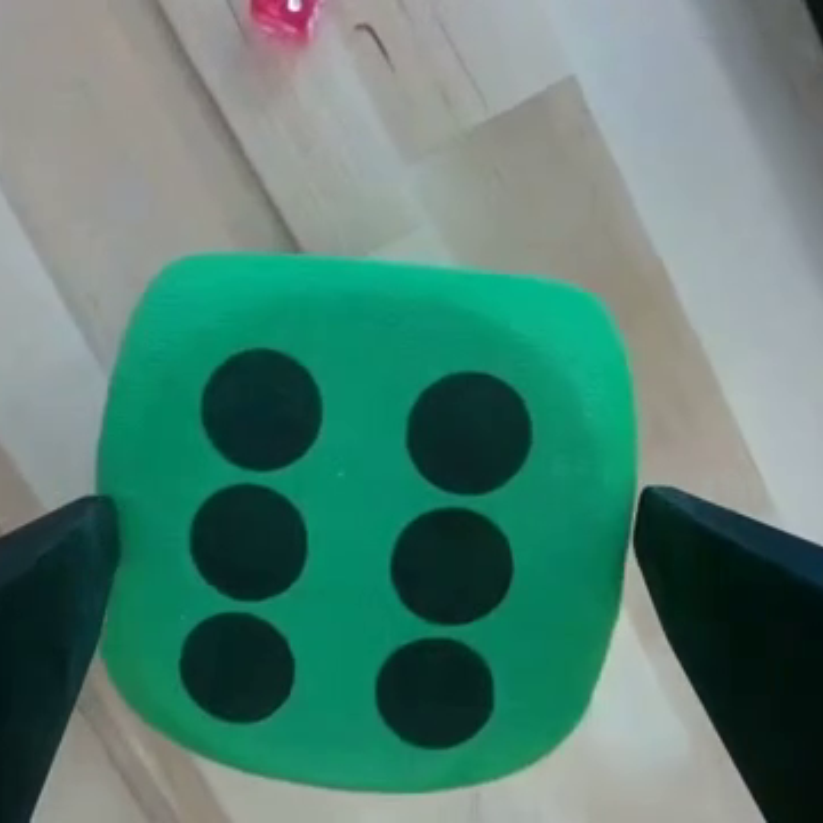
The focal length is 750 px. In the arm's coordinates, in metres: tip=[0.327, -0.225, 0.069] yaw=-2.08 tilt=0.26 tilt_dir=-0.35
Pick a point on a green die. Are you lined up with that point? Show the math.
Green die: pixel (362, 561)
Where the gripper would land: (393, 536)
Gap right in the picture ≈ -0.005 m
Gap up in the picture ≈ -0.002 m
Picture right, in the arm's axes = (cos(yaw), sin(yaw)) = (cos(-2.08), sin(-2.08)) = (-0.487, -0.873)
Picture up, in the arm's axes = (-sin(yaw), cos(yaw)) = (0.873, -0.487)
Move = gap right × picture right + gap up × picture up = -0.005 × (-0.487, -0.873) + (-0.002) × (0.873, -0.487) = (0.001, 0.005) m
New position = tip + move = (0.327, -0.225) + (0.001, 0.005) = (0.328, -0.220) m
Distance to move = √(0.001² + 0.005²) = 0.005 m
Lined up (within 0.02 m)? 0.005 < 0.02, so yes
